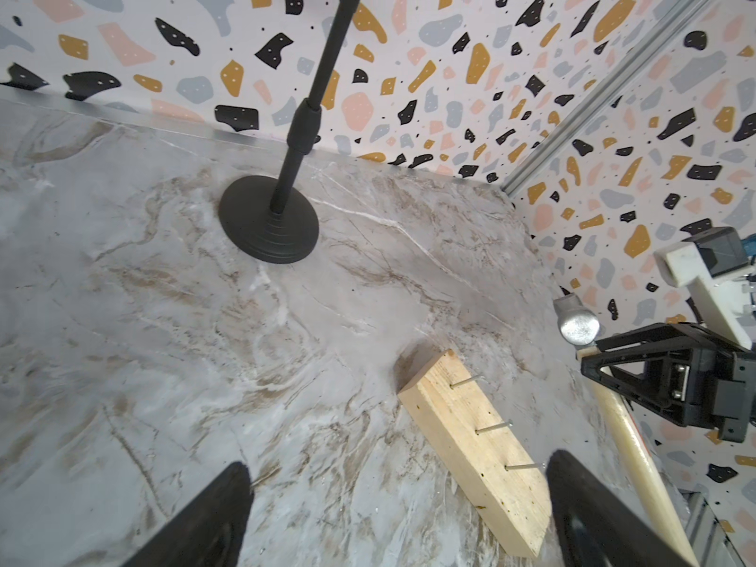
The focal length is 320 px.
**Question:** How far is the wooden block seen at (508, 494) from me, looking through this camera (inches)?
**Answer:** Approximately 13 in.

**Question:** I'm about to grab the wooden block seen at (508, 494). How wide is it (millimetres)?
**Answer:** Approximately 83 mm.

